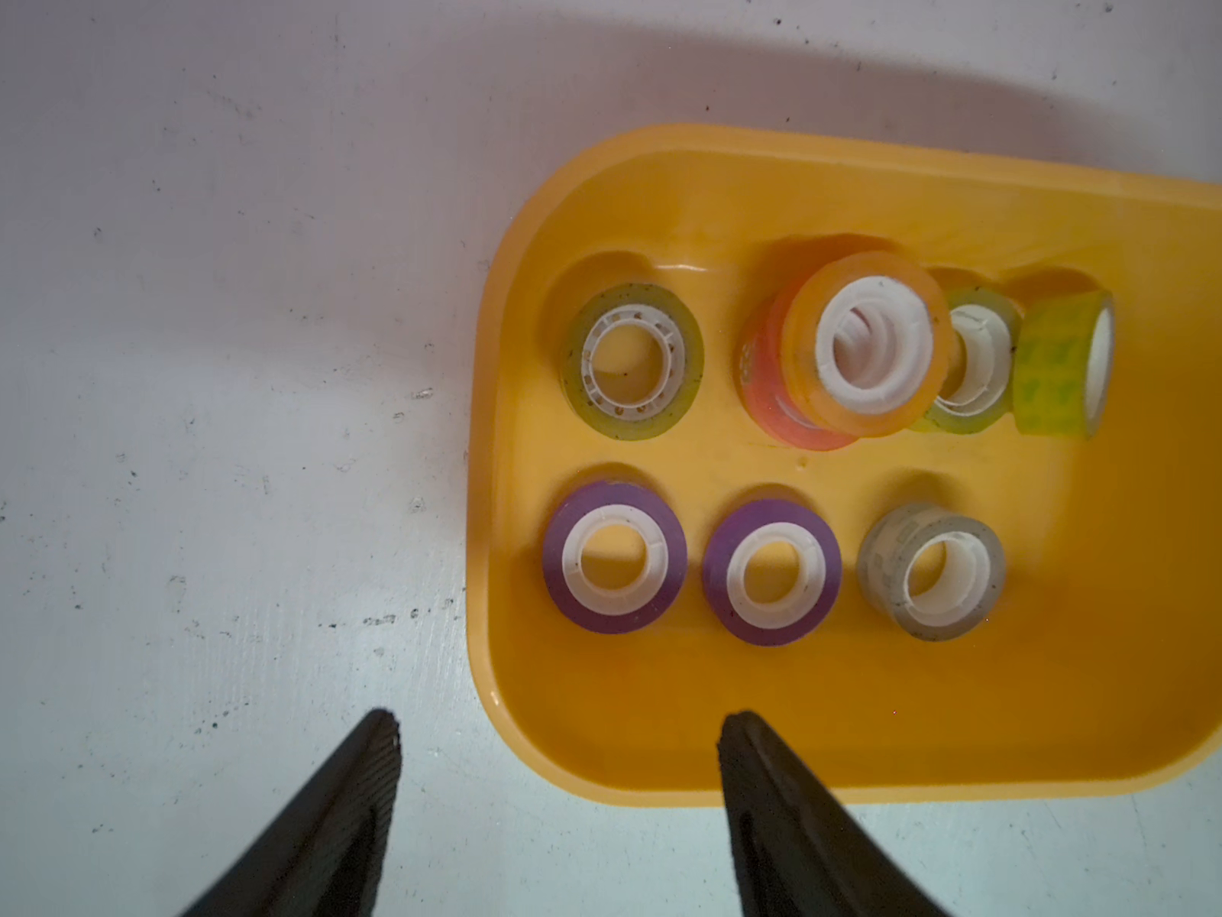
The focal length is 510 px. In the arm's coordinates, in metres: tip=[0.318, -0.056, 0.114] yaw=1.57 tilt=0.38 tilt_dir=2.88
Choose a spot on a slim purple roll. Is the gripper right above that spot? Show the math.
Slim purple roll: pixel (598, 494)
Spot straight below the gripper: (528, 567)
Gap right in the image ≈ 0.025 m
Gap up in the image ≈ 0.027 m
Image right, in the arm's axes = (cos(yaw), sin(yaw)) = (cos(1.57), sin(1.57)) = (0.001, 1.000)
Image up, in the arm's axes = (-sin(yaw), cos(yaw)) = (-1.000, 0.001)
Move = gap right * image right + gap up * image up = 0.025 * (0.001, 1.000) + 0.027 * (-1.000, 0.001) = (-0.027, 0.025) m
Goal = tip + move = (0.318, -0.056) + (-0.027, 0.025) = (0.291, -0.031) m
Length of the move = sqrt((-0.027)^2 + 0.025^2) = 0.037 m
Lined up (within 0.02 m)? 0.037 >= 0.02, so no
